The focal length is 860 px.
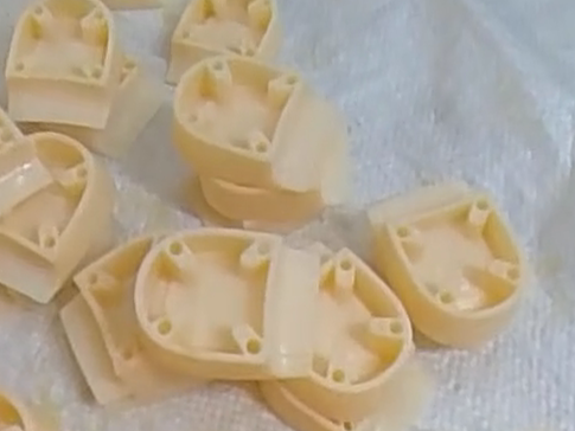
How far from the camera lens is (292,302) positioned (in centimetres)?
32.0

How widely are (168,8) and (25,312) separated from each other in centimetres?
17.3

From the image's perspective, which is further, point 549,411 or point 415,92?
point 415,92

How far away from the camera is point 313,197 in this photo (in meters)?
0.341

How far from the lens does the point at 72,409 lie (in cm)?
33.5

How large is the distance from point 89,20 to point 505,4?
212 millimetres

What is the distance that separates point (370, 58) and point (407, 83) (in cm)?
2.3

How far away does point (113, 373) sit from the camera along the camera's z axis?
1.028 ft

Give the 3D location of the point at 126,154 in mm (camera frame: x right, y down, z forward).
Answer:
(-73, -28, 391)

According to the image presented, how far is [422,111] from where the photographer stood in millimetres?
402

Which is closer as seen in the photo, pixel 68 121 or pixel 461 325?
pixel 461 325

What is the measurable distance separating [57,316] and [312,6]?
20.0cm

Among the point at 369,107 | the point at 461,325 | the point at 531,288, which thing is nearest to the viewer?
the point at 461,325

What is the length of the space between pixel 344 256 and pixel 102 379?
3.89 inches

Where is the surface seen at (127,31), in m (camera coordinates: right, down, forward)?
(-0.082, -0.095, 0.435)

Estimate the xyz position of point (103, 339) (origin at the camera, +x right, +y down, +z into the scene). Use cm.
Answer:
(-6.6, 4.4, 31.6)

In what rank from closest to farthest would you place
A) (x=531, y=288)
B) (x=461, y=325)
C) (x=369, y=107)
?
(x=461, y=325), (x=531, y=288), (x=369, y=107)

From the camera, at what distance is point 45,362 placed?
0.346m

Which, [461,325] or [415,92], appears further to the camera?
[415,92]

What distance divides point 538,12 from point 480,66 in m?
0.060

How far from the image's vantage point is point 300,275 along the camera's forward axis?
316 mm

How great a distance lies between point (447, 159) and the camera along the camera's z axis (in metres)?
0.391

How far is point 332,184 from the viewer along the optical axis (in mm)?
387
